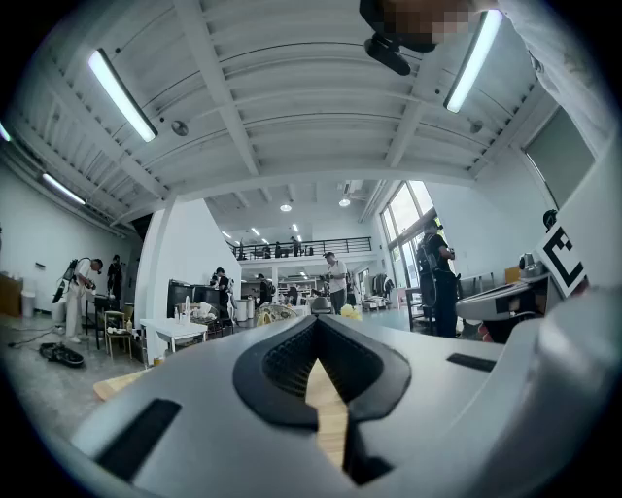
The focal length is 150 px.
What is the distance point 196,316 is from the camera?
1633 millimetres

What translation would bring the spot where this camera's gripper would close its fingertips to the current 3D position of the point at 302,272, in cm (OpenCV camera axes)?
(-44.9, 112.0, 610.9)

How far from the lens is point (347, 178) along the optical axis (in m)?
1.91

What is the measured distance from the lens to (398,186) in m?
4.81

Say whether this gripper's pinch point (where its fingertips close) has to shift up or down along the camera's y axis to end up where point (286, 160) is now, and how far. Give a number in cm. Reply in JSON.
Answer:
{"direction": "up", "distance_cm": 120.0}

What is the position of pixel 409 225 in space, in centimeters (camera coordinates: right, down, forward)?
(339.2, -71.9, 457.5)

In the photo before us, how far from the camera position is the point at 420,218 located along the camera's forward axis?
391.5 centimetres

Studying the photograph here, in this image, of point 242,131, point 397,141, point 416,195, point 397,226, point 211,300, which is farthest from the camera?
point 397,226

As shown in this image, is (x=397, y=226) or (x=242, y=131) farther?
(x=397, y=226)

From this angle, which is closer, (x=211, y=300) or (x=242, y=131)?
(x=242, y=131)

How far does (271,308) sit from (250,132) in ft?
6.68

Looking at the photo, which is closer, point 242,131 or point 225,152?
point 242,131

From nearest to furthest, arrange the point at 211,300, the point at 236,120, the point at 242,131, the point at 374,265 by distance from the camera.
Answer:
the point at 236,120, the point at 242,131, the point at 211,300, the point at 374,265

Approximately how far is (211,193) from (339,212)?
5695mm

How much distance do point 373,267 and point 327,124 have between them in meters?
5.90

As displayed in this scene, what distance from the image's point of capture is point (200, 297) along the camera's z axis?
2.48 meters

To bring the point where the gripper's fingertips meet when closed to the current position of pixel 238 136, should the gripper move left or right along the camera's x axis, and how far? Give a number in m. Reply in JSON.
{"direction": "left", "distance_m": 0.785}

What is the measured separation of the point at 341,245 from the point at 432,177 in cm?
479.4

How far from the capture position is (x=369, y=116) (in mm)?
1235

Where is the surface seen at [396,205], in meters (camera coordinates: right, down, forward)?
(3.348, -1.613, 5.340)

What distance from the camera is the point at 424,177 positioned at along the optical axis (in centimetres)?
184.1

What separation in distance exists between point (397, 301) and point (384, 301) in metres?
0.48

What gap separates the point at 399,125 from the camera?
1288 millimetres

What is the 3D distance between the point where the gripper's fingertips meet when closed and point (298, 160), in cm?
208.7

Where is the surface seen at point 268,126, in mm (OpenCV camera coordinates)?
(-495, -1331, 1338)

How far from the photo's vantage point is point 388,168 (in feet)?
5.78

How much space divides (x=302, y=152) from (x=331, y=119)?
0.56m
